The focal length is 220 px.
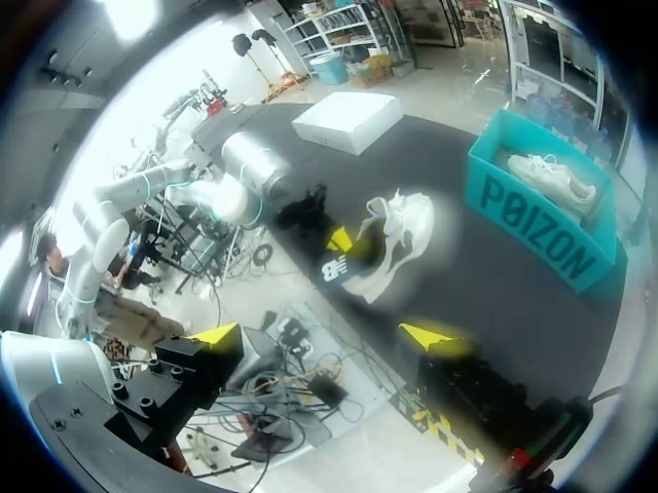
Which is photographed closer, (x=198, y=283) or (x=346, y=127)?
(x=346, y=127)

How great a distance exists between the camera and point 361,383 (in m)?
0.923

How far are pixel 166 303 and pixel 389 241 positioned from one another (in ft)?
9.384

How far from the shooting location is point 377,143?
682 millimetres

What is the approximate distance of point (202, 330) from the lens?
5.576ft

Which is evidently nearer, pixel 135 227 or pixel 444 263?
pixel 444 263

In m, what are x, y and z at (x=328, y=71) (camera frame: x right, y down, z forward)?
(0.119, -3.074, 2.819)

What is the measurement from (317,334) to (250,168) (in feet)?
3.190

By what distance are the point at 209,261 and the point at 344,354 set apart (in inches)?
64.30

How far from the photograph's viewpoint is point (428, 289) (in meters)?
0.411

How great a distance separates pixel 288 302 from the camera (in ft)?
4.741

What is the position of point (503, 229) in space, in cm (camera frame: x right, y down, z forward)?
(42.6, -4.6, 37.5)

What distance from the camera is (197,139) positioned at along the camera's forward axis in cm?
233.0

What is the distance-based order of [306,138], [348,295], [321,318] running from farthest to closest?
[321,318]
[306,138]
[348,295]

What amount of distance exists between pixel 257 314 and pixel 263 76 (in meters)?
4.732

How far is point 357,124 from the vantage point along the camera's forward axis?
0.619 metres

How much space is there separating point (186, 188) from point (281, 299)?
1121 mm

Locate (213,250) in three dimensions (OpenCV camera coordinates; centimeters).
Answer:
(-106.7, 0.8, 195.6)

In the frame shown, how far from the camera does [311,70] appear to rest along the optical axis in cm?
365.8

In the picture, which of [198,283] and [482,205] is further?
[198,283]

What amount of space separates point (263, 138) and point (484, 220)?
118.5 centimetres

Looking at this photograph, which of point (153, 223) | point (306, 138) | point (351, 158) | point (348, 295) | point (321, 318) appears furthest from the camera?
point (153, 223)

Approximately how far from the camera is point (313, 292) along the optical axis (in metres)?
1.396
